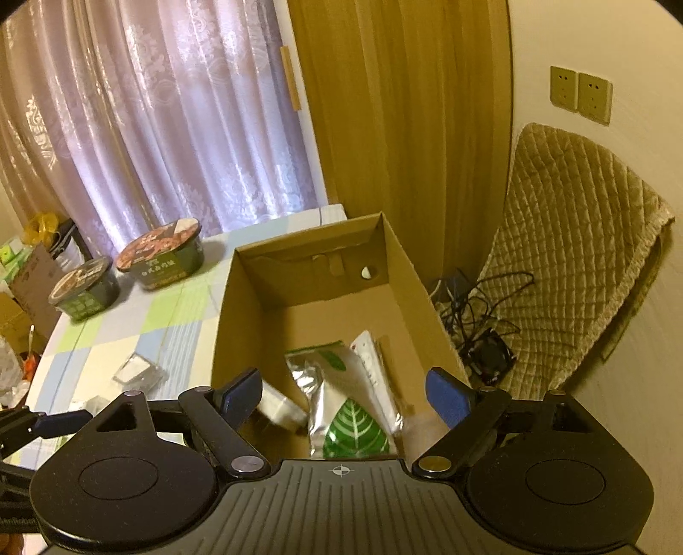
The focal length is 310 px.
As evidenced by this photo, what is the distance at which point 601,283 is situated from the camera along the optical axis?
42.6 centimetres

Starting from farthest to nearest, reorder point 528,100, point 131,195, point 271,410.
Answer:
point 131,195 > point 528,100 > point 271,410

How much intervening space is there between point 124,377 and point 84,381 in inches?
6.52

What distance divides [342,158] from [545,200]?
1.491 ft

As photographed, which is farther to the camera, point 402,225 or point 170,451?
point 402,225

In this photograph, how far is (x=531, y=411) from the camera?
2.96 inches

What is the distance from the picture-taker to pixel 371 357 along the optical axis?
37.8 cm

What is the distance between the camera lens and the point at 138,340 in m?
0.51

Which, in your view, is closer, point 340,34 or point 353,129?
point 340,34

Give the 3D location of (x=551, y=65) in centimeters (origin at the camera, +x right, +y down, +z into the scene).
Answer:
(43.8, -48.0, 42.1)

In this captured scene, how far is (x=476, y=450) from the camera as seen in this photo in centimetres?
6.4

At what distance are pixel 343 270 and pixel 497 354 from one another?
490 mm

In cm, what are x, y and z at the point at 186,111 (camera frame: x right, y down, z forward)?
(-71.2, -85.4, 117.0)

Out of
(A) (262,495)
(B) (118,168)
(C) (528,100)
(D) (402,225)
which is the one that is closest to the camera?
(A) (262,495)

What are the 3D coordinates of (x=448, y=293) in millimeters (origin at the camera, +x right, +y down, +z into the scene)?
(303, -7, 866)

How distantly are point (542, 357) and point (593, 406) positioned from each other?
0.20m

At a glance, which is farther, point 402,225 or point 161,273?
point 402,225

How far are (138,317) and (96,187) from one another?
48.12 inches

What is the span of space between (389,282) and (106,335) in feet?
1.88

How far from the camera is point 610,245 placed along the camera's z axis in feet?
1.29

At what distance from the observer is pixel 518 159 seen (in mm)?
591

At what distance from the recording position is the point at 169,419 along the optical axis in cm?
7.8

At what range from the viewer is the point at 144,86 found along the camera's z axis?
1.01m
